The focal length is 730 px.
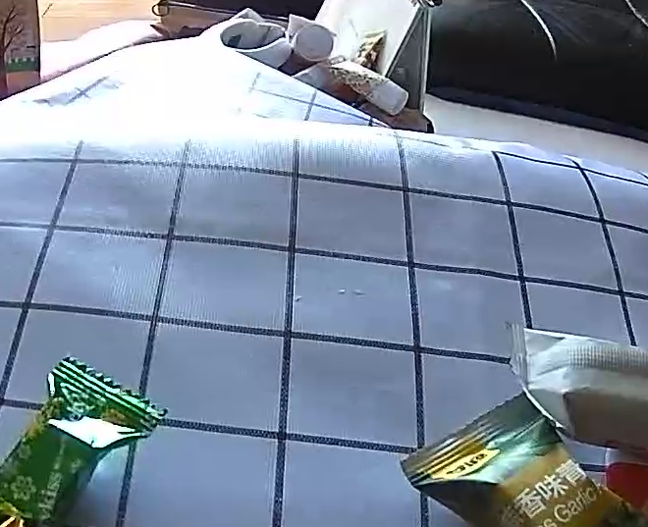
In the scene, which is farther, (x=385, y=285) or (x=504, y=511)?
(x=385, y=285)

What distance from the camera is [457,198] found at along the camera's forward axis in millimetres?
281

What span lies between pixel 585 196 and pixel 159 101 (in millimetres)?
255

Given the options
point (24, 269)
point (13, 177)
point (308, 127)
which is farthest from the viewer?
point (308, 127)

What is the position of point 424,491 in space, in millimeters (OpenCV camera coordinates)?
(29, 61, 193)

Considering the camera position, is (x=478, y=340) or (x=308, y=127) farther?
(x=308, y=127)

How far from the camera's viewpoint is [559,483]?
179 mm

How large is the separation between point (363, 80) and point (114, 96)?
0.345 m

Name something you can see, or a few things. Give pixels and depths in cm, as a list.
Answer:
- checked cloth [242, 266]: 24.5 cm
- desk calendar [379, 1]: 76.3 cm
- green candy packet [75, 457]: 16.9 cm
- green garlic-pea packet [551, 516]: 17.2 cm
- grey packet [624, 394]: 19.8 cm

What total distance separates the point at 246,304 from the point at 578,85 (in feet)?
3.202

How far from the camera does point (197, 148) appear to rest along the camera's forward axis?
27.9 cm

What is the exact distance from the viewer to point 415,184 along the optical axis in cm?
28.2

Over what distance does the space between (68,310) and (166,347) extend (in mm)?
35

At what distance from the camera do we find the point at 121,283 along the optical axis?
232 mm

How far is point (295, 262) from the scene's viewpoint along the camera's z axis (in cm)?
25.0

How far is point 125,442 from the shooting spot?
7.06 inches

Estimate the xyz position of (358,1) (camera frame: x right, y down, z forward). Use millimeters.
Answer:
(48, -307, 820)

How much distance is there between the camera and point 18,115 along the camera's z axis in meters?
0.306
